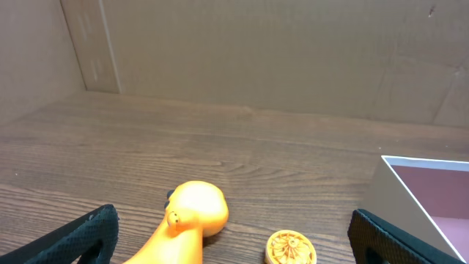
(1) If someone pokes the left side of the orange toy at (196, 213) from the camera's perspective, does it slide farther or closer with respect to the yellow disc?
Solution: closer
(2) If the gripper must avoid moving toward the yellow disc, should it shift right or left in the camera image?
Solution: left
